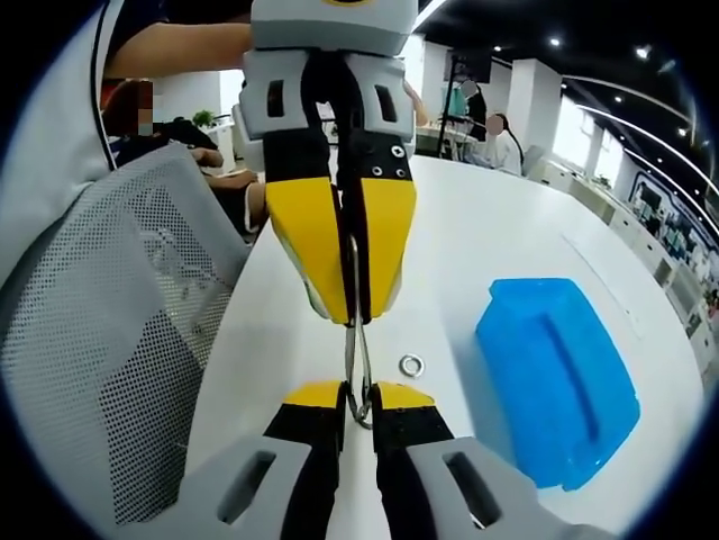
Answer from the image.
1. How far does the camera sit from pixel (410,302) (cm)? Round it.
Roughly 22 cm from the viewpoint.
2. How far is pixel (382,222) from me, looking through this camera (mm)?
It's about 76 mm away.
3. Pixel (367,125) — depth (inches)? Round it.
Pixel (367,125) sits about 3 in away.
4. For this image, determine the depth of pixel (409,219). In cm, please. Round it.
I'd estimate 8 cm.
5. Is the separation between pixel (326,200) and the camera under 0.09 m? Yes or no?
yes
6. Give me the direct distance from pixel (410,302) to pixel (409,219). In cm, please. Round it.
15 cm or so.
